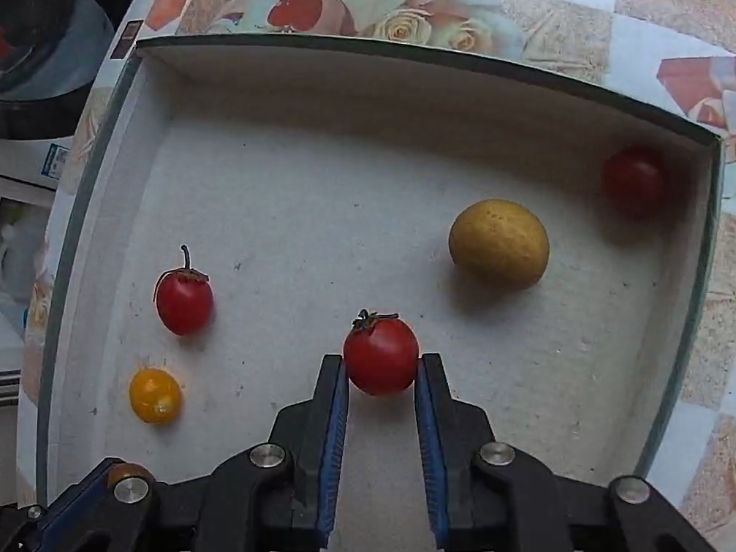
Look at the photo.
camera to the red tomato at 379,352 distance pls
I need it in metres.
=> The red tomato at 379,352 has a depth from the camera of 0.118 metres.
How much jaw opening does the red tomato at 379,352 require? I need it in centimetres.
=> From the image, the width of the red tomato at 379,352 is estimated at 2.1 centimetres.
